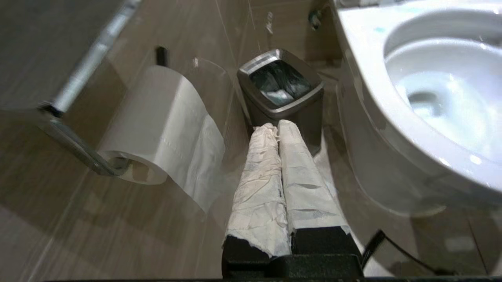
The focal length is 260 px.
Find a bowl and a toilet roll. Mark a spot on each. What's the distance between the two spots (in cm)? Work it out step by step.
Bowl: at (361, 51), depth ≈ 50.8 cm
Toilet roll: at (165, 121), depth ≈ 23.6 cm
Gap in the image plane ≈ 34.2 cm
Depth gap = 50.8 − 23.6 = 27.2 cm
Distance = √(gap in the image plane² + depth gap²) = √(34.2² + 27.2²) = 43.7 cm
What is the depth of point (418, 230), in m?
0.680
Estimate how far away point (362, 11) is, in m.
0.572
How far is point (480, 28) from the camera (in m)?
0.526
